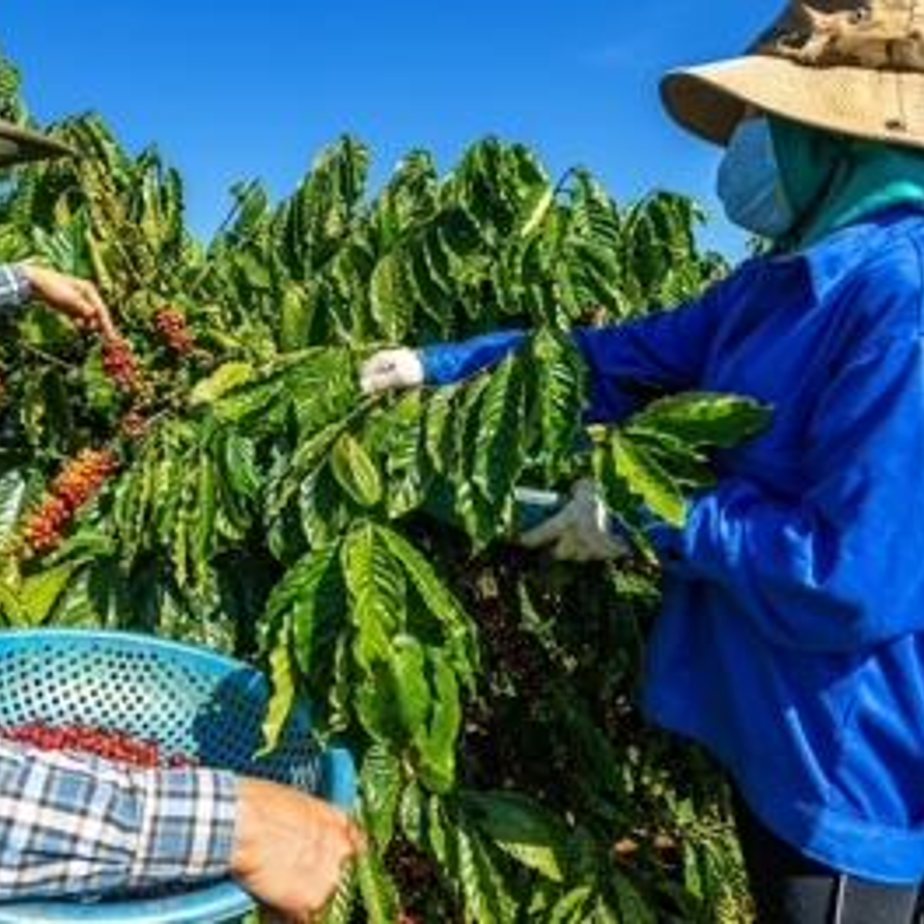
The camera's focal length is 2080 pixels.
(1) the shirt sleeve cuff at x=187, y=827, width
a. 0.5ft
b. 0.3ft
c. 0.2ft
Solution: b. 0.3ft
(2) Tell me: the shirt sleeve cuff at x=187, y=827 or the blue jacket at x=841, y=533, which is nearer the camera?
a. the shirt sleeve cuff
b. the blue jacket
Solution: a. the shirt sleeve cuff
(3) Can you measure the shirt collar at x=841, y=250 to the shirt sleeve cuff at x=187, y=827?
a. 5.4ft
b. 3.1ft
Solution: b. 3.1ft
